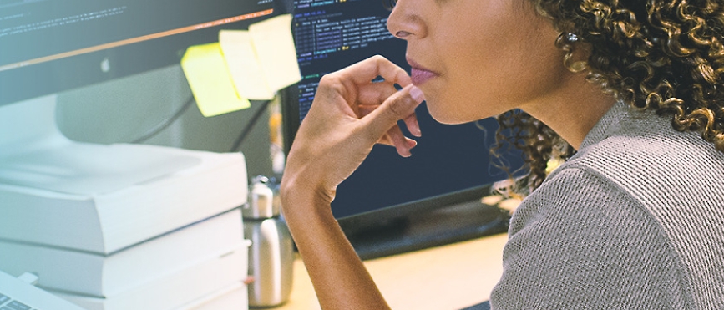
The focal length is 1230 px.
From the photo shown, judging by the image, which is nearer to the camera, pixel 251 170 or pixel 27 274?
pixel 27 274

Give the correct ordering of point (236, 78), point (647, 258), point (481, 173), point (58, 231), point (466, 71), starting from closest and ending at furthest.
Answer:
point (647, 258) → point (466, 71) → point (58, 231) → point (236, 78) → point (481, 173)

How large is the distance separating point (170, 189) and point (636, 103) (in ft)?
1.69

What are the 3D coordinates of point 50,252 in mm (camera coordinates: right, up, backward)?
(-298, -94, -1168)

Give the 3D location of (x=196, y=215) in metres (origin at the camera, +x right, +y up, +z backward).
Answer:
(-0.17, -0.06, -1.27)

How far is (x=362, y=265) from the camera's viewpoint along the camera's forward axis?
100 centimetres

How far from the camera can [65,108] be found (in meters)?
1.31

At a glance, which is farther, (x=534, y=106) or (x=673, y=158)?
(x=534, y=106)

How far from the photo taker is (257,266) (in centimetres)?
139

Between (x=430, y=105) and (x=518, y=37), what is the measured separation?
11 centimetres

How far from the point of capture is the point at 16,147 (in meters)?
1.22

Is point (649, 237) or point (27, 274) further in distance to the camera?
point (27, 274)

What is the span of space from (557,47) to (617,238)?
0.66ft

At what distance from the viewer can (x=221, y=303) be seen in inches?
52.5

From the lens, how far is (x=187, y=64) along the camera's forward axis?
1390 millimetres

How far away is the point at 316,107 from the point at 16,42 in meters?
0.28

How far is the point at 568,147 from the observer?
1.25 meters

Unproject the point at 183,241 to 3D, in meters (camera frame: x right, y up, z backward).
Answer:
(-0.18, -0.09, -1.26)

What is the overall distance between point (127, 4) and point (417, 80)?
0.36 metres

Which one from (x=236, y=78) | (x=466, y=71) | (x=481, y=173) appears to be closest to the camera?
(x=466, y=71)

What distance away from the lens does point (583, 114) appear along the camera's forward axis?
0.99m

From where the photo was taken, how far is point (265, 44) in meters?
1.45

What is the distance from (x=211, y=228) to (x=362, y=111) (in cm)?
25
